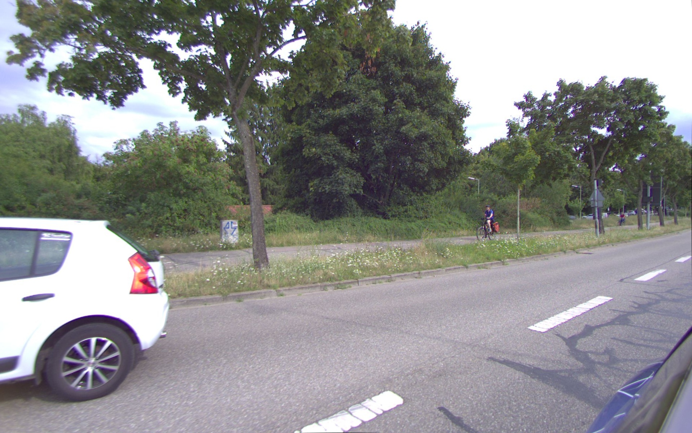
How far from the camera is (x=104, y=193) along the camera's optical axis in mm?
13391

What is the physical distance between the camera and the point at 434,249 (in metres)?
12.0

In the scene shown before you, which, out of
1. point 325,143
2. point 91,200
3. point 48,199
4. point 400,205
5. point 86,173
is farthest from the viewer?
point 86,173

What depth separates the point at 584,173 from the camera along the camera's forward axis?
26.5 m

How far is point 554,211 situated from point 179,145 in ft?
104

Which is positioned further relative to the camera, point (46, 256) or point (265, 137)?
point (265, 137)

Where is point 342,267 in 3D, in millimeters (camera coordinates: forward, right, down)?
(8778, 35, 1314)

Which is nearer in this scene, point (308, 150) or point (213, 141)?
point (213, 141)

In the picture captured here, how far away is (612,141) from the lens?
23.2m

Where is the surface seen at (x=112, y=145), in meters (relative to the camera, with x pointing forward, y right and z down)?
(14.03, -8.95, -2.52)

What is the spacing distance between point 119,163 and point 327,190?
8704 millimetres

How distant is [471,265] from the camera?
1067cm

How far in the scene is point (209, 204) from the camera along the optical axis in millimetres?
14758

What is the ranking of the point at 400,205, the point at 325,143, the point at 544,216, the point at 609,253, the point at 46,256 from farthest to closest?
the point at 544,216 > the point at 400,205 > the point at 325,143 > the point at 609,253 > the point at 46,256

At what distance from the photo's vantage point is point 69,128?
34493mm

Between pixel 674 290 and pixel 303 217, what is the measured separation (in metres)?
13.4

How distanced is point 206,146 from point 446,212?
14371 mm

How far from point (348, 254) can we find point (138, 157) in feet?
32.2

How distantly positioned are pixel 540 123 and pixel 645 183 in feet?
50.0

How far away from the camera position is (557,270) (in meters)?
9.97

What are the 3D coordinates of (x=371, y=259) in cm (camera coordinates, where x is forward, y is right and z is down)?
(1023, 87, 130)

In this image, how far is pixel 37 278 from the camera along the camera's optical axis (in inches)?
114

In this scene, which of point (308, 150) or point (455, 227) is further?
point (455, 227)
